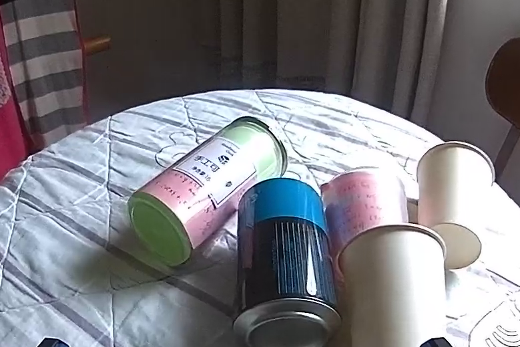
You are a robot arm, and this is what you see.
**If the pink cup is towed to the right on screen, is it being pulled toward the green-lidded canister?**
no

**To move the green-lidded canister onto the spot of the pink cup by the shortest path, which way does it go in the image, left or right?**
right

